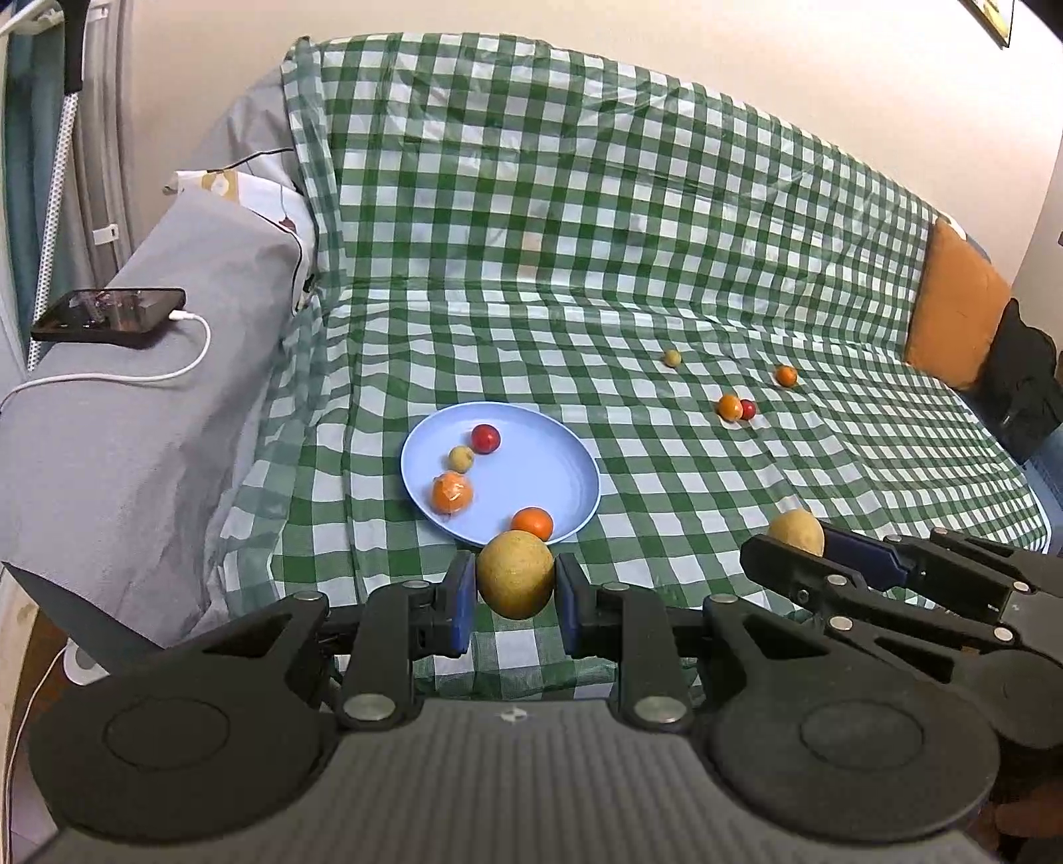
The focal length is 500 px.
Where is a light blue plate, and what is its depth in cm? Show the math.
Position in the image: (540, 466)
Endpoints: (402, 476), (597, 470)
Span in pixels = sqrt((597 - 402)^2 + (476 - 470)^2) = 195 px
Physical span ≈ 19.6 cm
Distance from the camera = focal length * physical span / span in pixels = 500 * 19.6 / 195 = 50.3 cm
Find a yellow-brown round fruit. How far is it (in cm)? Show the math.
Position in the image: (515, 565)
Endpoints: (515, 530), (515, 619)
Span in pixels = 619 - 530 = 89 px
Physical span ≈ 2.5 cm
Distance from the camera = focal length * physical span / span in pixels = 500 * 2.5 / 89 = 14.0 cm
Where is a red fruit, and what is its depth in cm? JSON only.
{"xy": [485, 439], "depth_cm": 50.8}
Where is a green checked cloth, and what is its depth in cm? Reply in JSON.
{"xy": [533, 217], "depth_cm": 74.3}
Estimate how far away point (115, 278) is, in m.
0.358
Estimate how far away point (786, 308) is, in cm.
89.7
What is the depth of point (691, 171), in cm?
73.7
